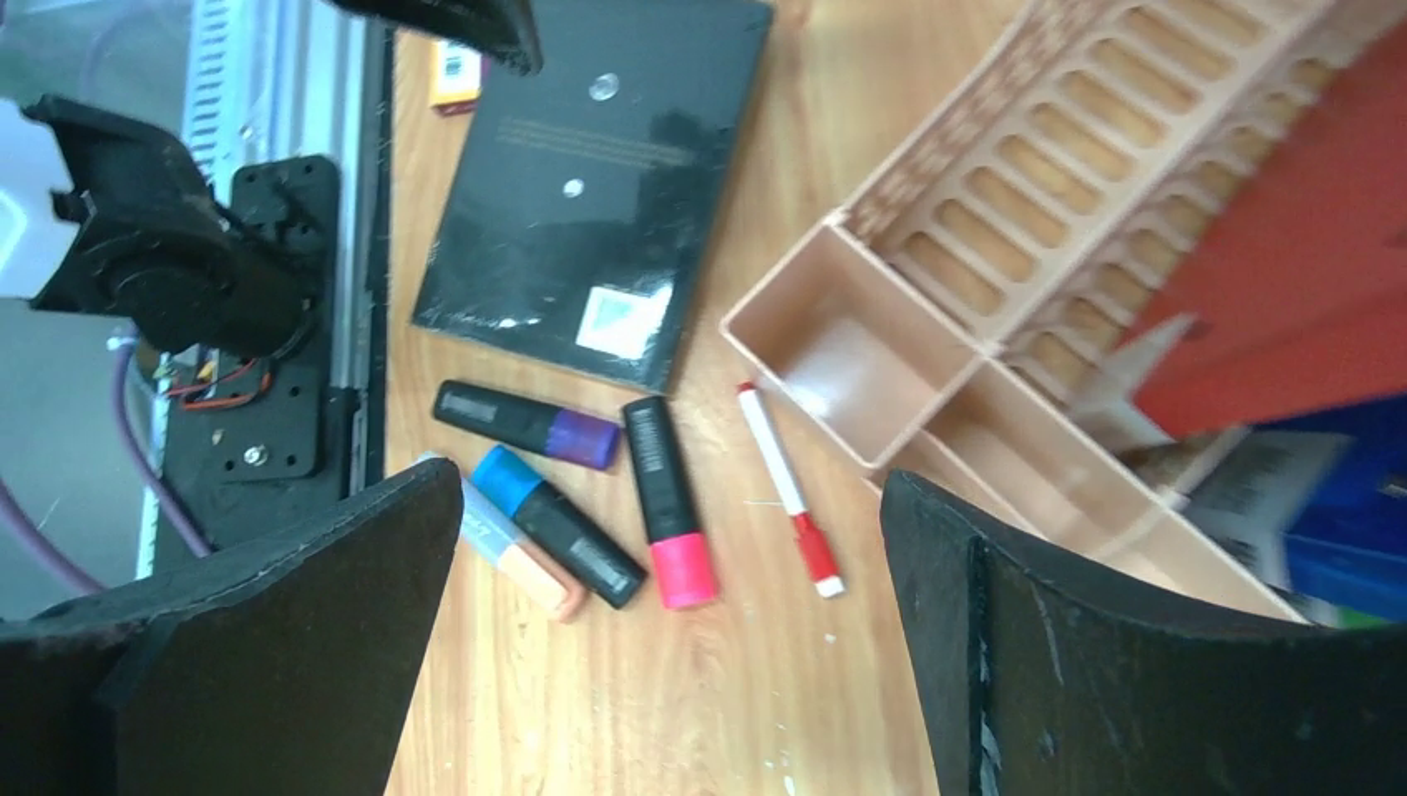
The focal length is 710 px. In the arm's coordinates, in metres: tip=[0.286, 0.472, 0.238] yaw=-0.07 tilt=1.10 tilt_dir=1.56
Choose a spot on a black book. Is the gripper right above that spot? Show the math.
Black book: at (569, 247)
Spot straight below the gripper: (742, 523)
Gap right in the picture ≈ -0.087 m
Gap up in the picture ≈ 0.144 m
Picture right, in the arm's axes = (cos(yaw), sin(yaw)) = (cos(-0.07), sin(-0.07)) = (0.998, -0.070)
Picture up, in the arm's axes = (-sin(yaw), cos(yaw)) = (0.070, 0.998)
Move = gap right × picture right + gap up × picture up = -0.087 × (0.998, -0.070) + 0.144 × (0.070, 0.998) = (-0.077, 0.150) m
New position = tip + move = (0.286, 0.472) + (-0.077, 0.150) = (0.209, 0.622) m
Distance to move = √((-0.077)² + 0.150²) = 0.169 m
Lined up (within 0.02 m)? 0.169 ≥ 0.02, so no
